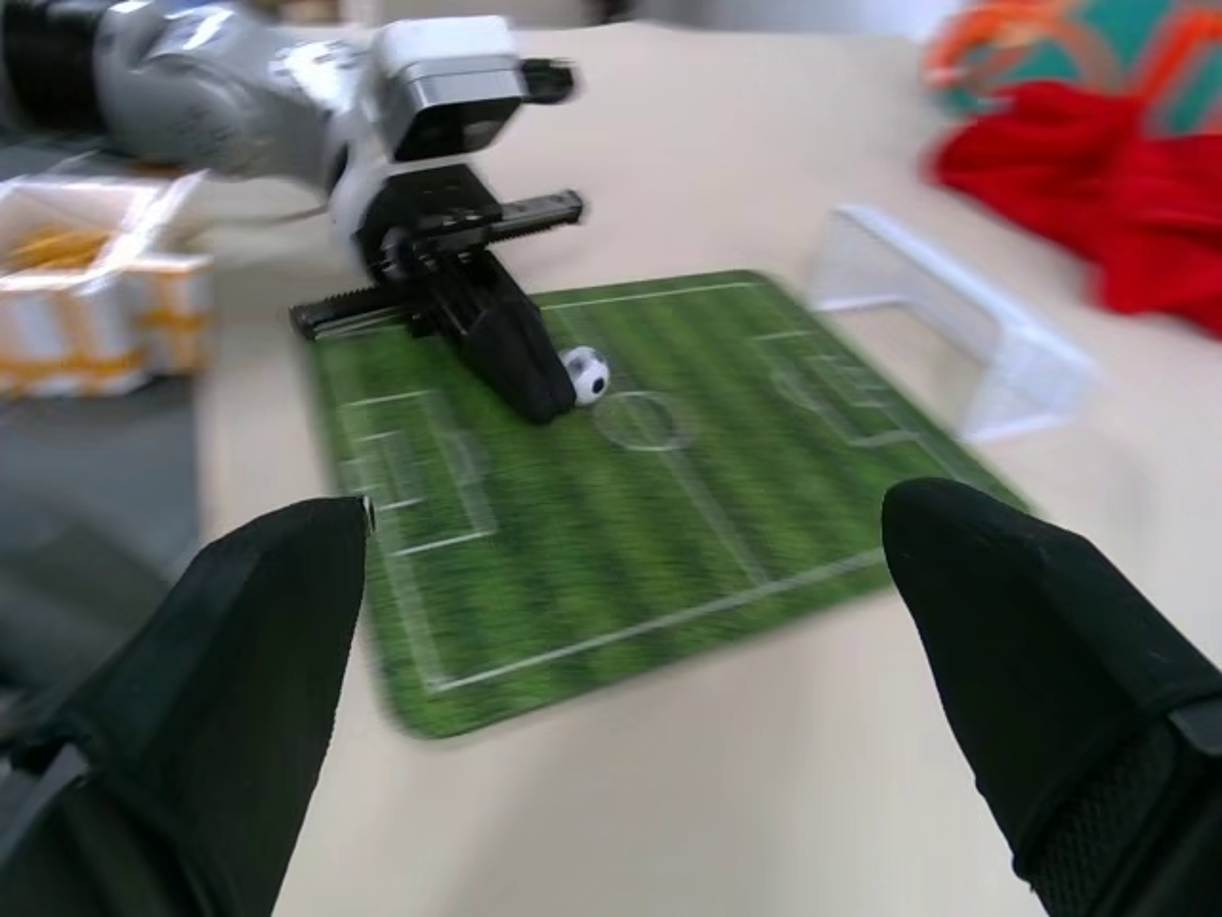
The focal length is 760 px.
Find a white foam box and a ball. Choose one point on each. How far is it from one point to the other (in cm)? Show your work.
White foam box: at (117, 323), depth ≈ 25.9 cm
Ball: at (587, 367), depth ≈ 28.7 cm
Gap across the image ≈ 16.2 cm
Depth gap = 28.7 - 25.9 = 2.8 cm
Total distance = sqrt(gap across the image^2 + depth gap^2) = sqrt(16.2^2 + 2.8^2) = 16.4 cm
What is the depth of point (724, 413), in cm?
30.1
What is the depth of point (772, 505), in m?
0.263
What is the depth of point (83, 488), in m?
0.240
